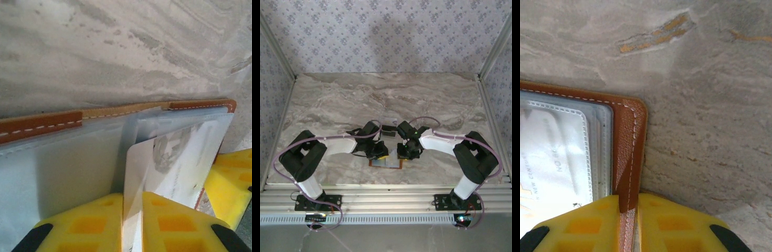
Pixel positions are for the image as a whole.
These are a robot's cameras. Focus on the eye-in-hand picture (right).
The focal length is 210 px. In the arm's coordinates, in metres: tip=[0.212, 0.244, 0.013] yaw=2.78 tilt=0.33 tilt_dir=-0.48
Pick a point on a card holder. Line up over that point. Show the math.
Card holder: pixel (626, 142)
Going straight down, the gripper lands at: (629, 203)
Gap right in the image ≈ 0.000 m
Gap up in the image ≈ 0.032 m
Image right, in the arm's axes = (cos(yaw), sin(yaw)) = (cos(2.78), sin(2.78)) = (-0.935, 0.354)
Image up, in the arm's axes = (-sin(yaw), cos(yaw)) = (-0.354, -0.935)
Move = gap right · image right + gap up · image up = 0.000 · (-0.935, 0.354) + 0.032 · (-0.354, -0.935) = (-0.011, -0.030) m
New position = tip + move = (0.212, 0.244) + (-0.011, -0.030) = (0.201, 0.214) m
Distance to move = √((-0.011)² + (-0.030)²) = 0.032 m
Lined up to begin with (within 0.02 m)? 0.032 ≥ 0.02, so no
